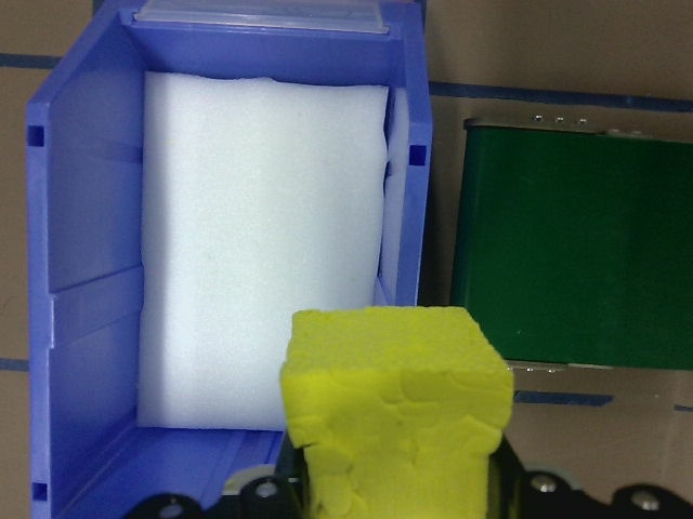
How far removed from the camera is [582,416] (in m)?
0.41

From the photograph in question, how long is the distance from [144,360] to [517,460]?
0.31 m

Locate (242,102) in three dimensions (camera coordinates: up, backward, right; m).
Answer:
(0.110, -0.349, -0.076)

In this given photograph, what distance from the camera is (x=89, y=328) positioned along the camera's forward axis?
11.70 inches

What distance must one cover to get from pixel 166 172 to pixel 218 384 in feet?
0.52

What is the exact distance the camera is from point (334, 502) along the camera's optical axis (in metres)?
0.13

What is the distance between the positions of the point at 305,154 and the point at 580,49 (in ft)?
0.72

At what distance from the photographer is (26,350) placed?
404 mm

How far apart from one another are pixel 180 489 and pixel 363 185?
231 mm

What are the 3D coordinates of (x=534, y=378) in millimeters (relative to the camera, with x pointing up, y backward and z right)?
(-96, -403, 147)

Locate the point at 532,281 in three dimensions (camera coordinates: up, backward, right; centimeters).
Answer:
(-1.4, -32.1, 11.6)

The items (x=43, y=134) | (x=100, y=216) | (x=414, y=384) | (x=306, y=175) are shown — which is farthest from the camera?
(x=306, y=175)

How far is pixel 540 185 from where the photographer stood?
31.4cm

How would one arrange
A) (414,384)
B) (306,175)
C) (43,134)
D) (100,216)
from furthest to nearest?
(306,175) > (100,216) > (43,134) > (414,384)

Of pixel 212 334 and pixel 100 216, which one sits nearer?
pixel 100 216

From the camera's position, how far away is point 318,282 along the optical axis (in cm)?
36.3

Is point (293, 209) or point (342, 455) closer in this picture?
point (342, 455)

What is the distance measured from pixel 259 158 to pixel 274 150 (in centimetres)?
1.2

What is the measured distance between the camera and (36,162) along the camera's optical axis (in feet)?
0.83

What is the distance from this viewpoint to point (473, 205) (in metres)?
0.32

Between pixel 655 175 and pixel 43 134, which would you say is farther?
pixel 655 175

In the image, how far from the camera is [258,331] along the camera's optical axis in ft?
1.20

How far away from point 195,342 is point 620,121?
358mm
